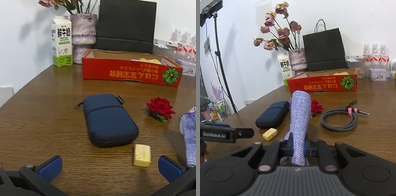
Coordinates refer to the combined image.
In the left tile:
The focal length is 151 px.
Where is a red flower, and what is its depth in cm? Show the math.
Location: (160, 108)
Endpoints: (150, 99), (171, 115)
Apparent size = √((171 - 150)² + (115 - 99)²) = 26 px
Actual size ≈ 5.3 cm
Depth = focal length · actual size / apparent size = 151 · 5.3 / 26 = 30.8 cm
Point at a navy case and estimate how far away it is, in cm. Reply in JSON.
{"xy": [109, 120], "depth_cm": 23.3}
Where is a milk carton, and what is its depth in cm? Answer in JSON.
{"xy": [61, 43], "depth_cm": 56.2}
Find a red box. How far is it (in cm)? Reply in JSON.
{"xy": [131, 72], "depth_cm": 45.1}
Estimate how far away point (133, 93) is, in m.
0.399
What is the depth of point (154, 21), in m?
0.538
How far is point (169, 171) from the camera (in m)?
0.112
